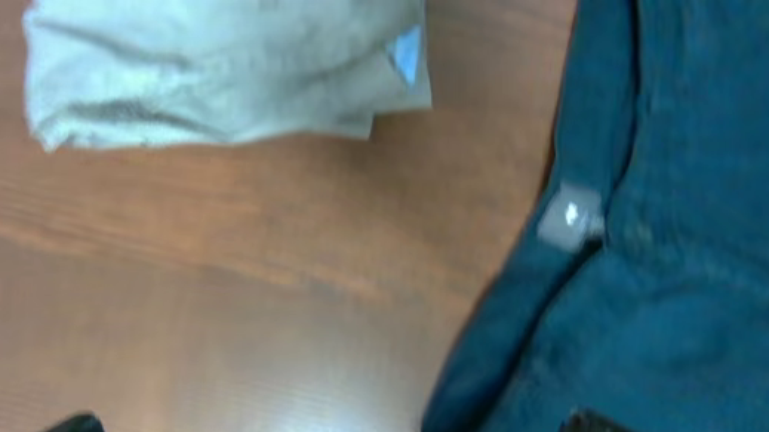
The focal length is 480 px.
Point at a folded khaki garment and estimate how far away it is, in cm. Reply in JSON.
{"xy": [212, 74], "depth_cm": 32.7}
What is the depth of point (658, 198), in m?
0.322
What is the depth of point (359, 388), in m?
0.328
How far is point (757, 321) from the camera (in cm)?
31.0
